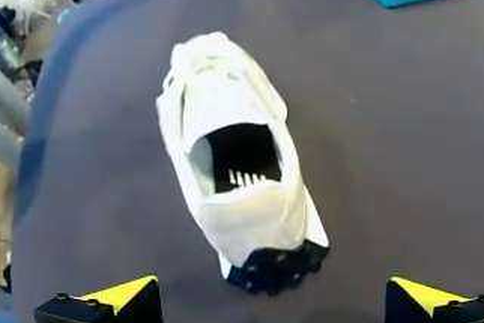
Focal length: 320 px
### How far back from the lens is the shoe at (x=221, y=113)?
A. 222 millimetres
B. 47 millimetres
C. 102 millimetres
A. 222 millimetres

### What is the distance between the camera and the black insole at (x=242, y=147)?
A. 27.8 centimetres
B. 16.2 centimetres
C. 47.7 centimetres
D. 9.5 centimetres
A. 27.8 centimetres

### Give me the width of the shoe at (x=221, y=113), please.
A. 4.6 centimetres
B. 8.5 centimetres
B. 8.5 centimetres

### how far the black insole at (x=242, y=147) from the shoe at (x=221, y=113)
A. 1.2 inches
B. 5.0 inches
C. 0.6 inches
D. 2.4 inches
D. 2.4 inches

